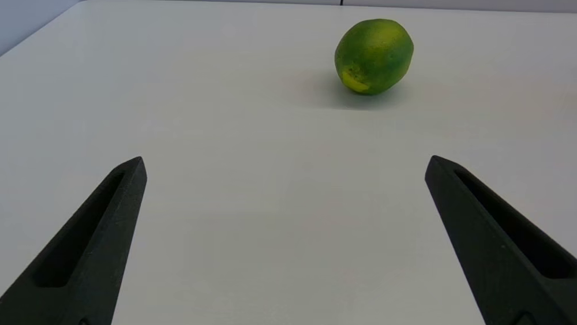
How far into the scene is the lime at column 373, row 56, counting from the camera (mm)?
324 millimeters
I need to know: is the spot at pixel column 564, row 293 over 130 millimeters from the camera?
nope
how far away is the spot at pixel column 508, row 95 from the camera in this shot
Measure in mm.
382 millimeters
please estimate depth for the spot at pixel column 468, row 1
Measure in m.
0.603 meters
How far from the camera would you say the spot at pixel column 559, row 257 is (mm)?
82 millimeters
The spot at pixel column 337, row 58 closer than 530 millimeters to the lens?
yep
